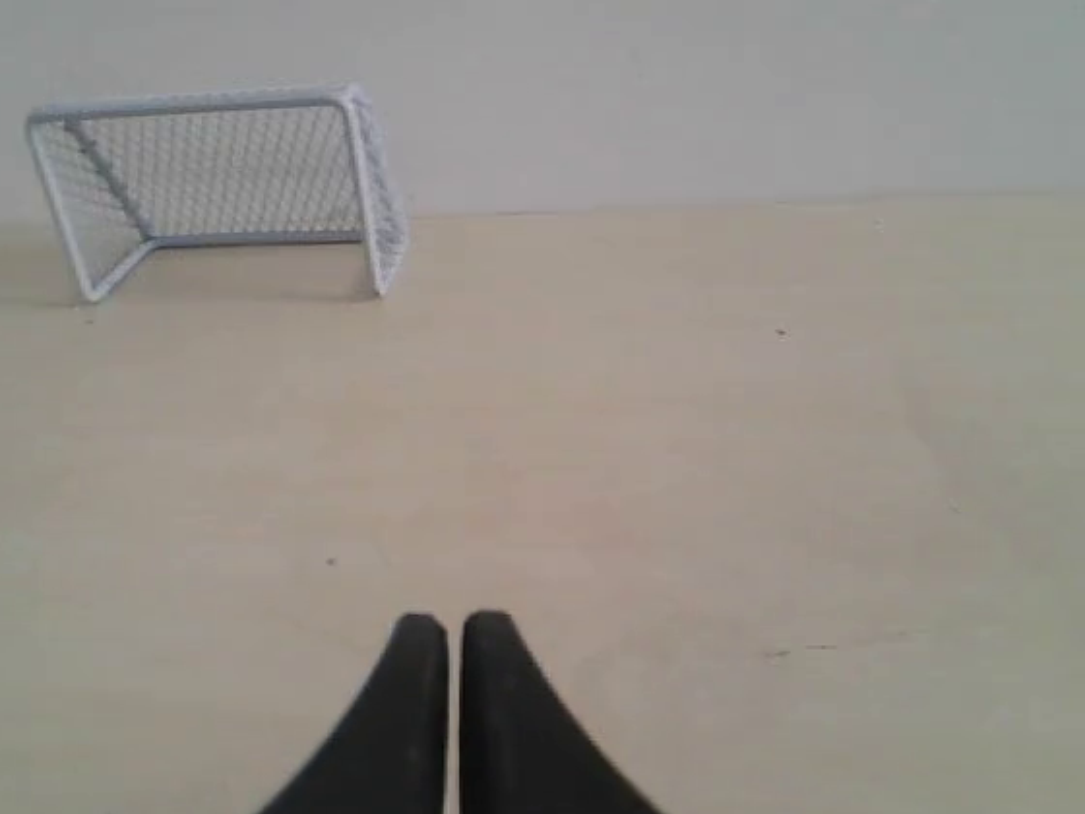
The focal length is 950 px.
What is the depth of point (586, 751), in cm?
8.5
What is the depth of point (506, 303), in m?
0.575
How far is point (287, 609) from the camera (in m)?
0.380
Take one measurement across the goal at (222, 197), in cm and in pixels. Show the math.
Actual size ≈ 21.2 cm
Opposite edges: (49, 207), (393, 189)
Apparent size = √((393 - 49)² + (207 - 189)²) = 344 px
